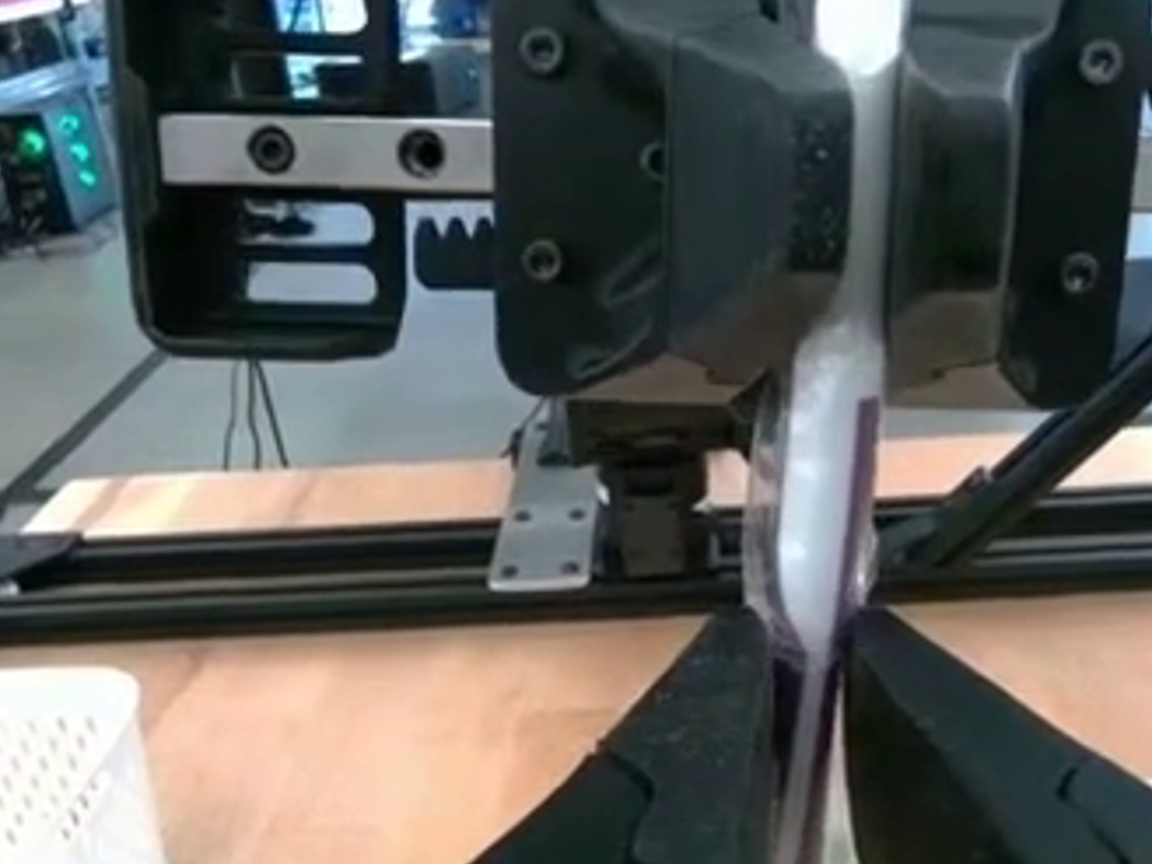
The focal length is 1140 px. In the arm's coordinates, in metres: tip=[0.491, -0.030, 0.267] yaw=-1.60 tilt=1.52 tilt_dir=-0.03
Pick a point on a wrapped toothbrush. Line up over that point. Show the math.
Wrapped toothbrush: at (807, 631)
Going straight down, the gripper lands at: (790, 645)
Gap right in the picture ≈ 0.001 m
Gap up in the picture ≈ -0.009 m
Picture right, in the arm's axes = (cos(yaw), sin(yaw)) = (cos(-1.60), sin(-1.60)) = (-0.029, -1.000)
Picture up, in the arm's axes = (-sin(yaw), cos(yaw)) = (1.000, -0.029)
Move = gap right * picture right + gap up * picture up = 0.001 * (-0.029, -1.000) + (-0.009) * (1.000, -0.029) = (-0.009, -0.001) m
Target = tip + move = (0.491, -0.030) + (-0.009, -0.001) = (0.482, -0.031) m
Length of the move = sqrt((-0.009)^2 + (-0.001)^2) = 0.009 m
Lined up already (within 0.02 m)? 0.009 < 0.02, so yes
